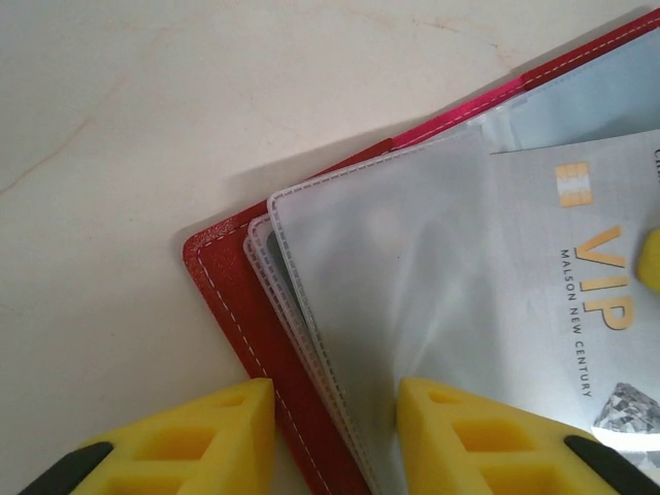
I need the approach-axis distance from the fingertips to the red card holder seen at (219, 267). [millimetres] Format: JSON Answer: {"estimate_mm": 11}
